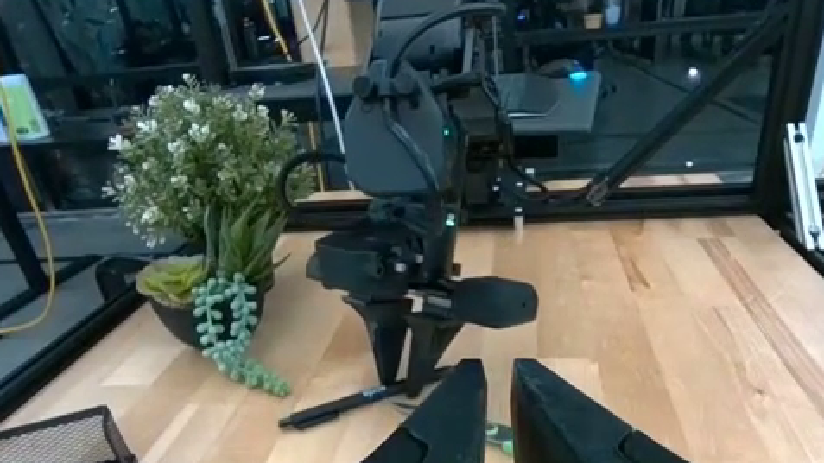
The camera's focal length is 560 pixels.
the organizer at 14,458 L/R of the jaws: left
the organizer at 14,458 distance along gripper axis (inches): 8
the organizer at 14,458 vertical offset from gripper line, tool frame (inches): 7 down
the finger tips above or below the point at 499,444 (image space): above
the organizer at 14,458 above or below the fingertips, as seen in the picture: below
